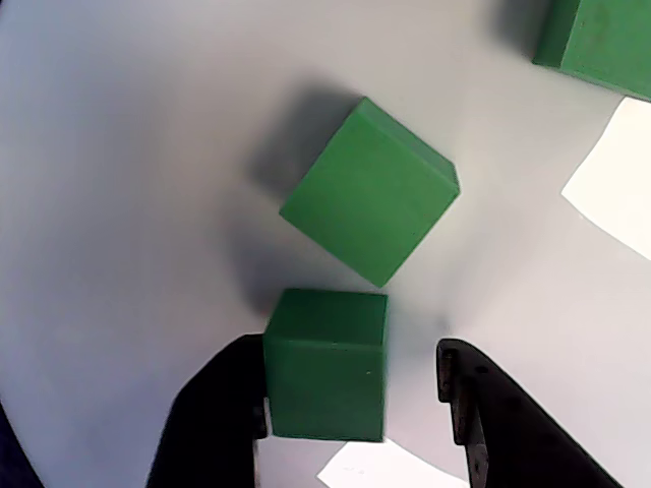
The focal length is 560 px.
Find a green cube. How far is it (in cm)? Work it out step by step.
Location: (323, 336)
Endpoints: (266, 363), (385, 366)
Size in the image = sqrt((385 - 266)^2 + (366 - 363)^2) = 119 px
Actual size: about 2.1 cm
Depth = focal length * actual size / size in the image = 560 * 2.1 / 119 = 9.9 cm
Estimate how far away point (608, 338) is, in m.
0.115
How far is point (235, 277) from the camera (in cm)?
11.5
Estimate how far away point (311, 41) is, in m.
0.101
